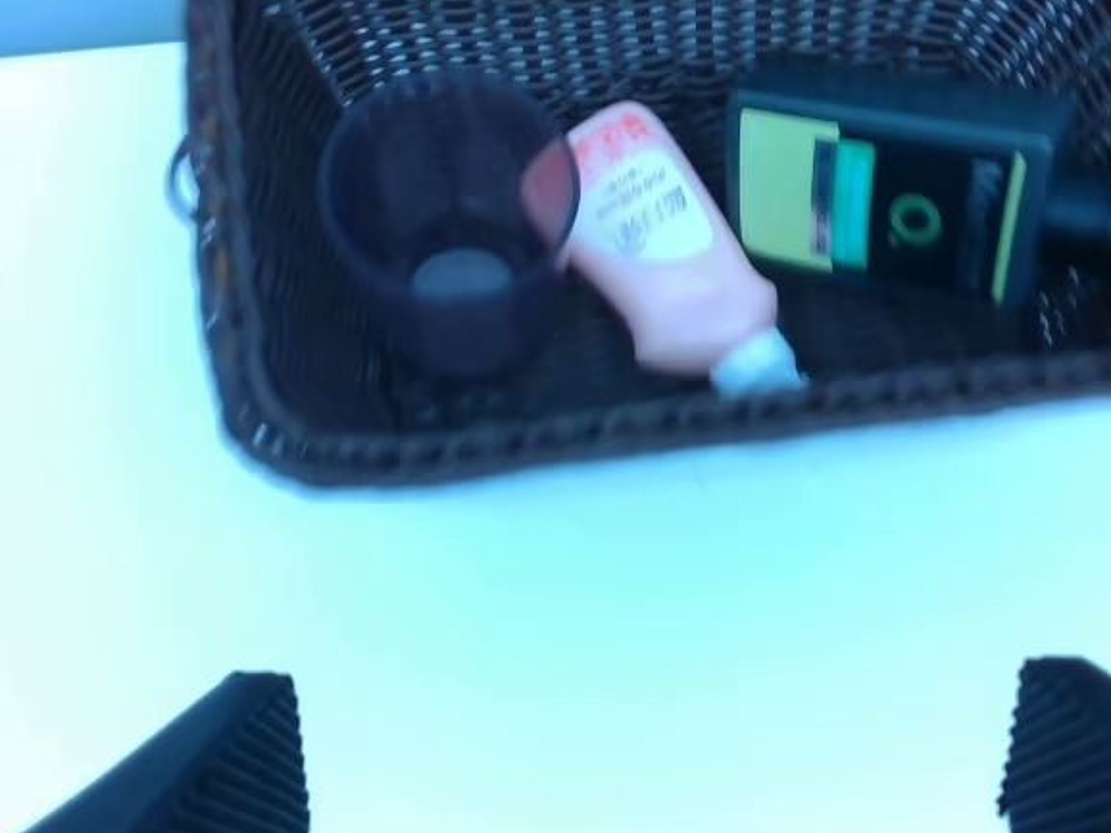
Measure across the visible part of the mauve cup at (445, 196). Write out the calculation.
Physical size ≈ 9.3 cm
Opposite edges: (402, 355), (480, 73)
Apparent size = √((480 − 402)² + (355 − 73)²) = 293 px
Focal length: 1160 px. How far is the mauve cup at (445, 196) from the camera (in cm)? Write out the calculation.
Distance = focal length × physical size / apparent size = 1160 × 9.3 / 293 = 36.8 cm
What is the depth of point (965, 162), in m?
0.347
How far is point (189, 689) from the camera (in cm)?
36.9
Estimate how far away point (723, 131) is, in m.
0.428
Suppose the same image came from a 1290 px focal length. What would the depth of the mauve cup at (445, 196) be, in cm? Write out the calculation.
Distance = focal length × physical size / apparent size = 1290 × 9.3 / 293 = 40.9 cm
